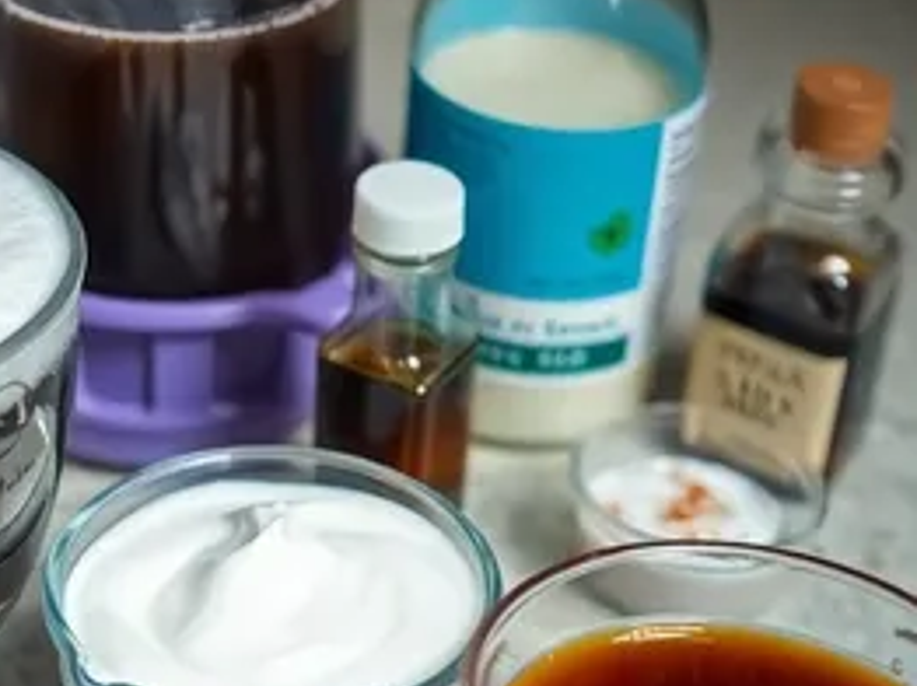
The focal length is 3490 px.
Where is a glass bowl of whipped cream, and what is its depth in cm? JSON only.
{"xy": [274, 614], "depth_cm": 72.2}
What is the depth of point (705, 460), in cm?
83.0
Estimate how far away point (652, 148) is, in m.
0.798
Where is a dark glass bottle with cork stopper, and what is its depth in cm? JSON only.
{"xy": [806, 281], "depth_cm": 81.5}
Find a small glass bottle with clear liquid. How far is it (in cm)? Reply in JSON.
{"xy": [568, 89], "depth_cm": 83.0}
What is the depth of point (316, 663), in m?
0.715
